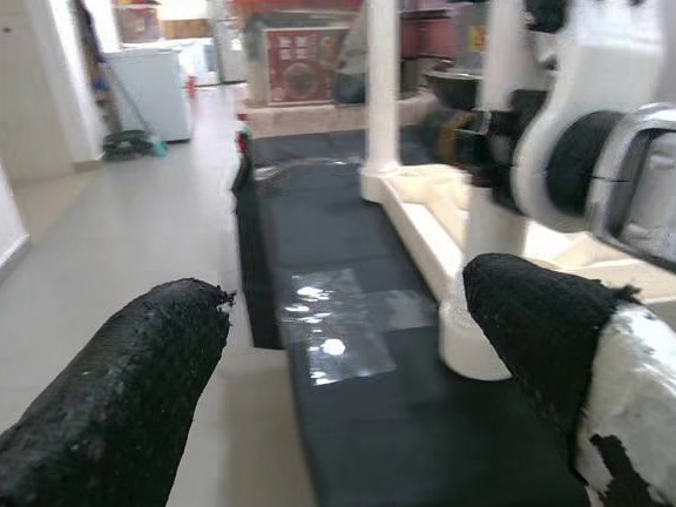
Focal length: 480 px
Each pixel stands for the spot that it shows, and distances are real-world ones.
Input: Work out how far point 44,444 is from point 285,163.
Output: 0.732 m
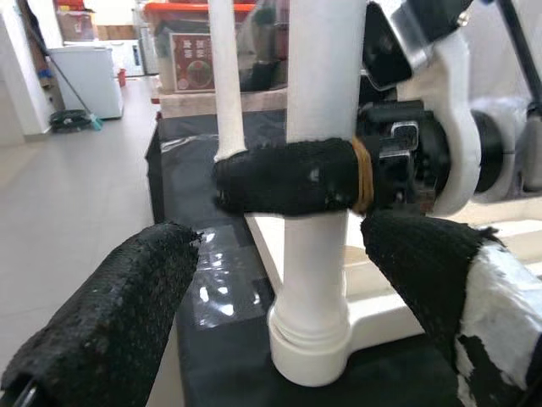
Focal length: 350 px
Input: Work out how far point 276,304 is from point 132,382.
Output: 0.170 m
